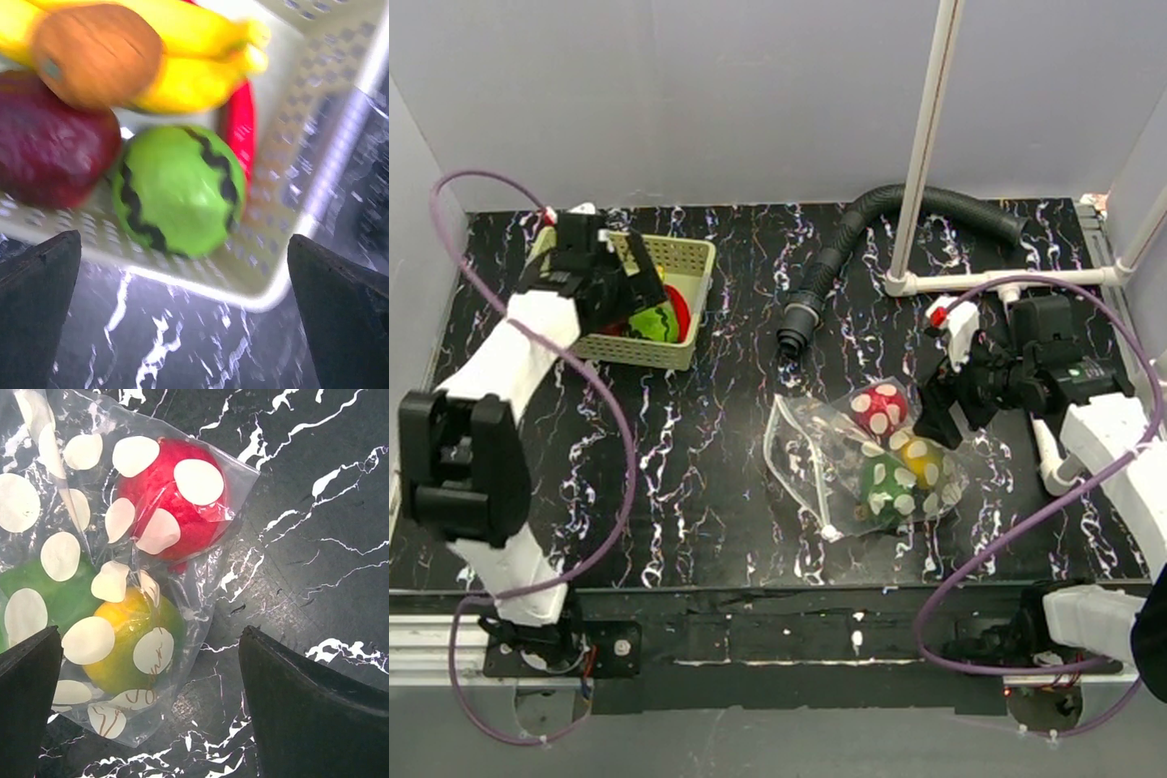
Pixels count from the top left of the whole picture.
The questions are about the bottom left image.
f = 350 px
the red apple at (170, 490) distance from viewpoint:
19 centimetres.
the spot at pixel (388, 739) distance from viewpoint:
6 centimetres.
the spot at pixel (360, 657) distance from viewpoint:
28 centimetres.
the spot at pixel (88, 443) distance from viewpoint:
22 centimetres.
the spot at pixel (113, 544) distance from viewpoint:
21 centimetres.
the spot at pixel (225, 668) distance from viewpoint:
28 centimetres.
